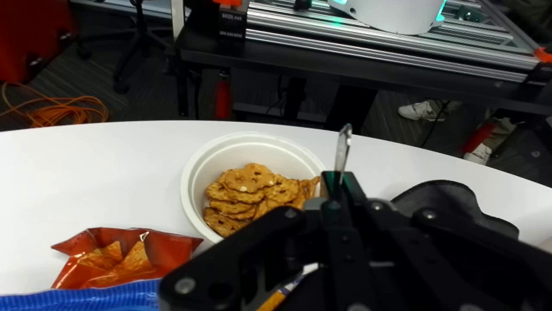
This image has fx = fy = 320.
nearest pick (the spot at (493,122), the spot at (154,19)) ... The spot at (493,122).
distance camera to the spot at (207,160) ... 1 ft.
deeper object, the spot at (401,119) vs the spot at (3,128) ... The spot at (401,119).
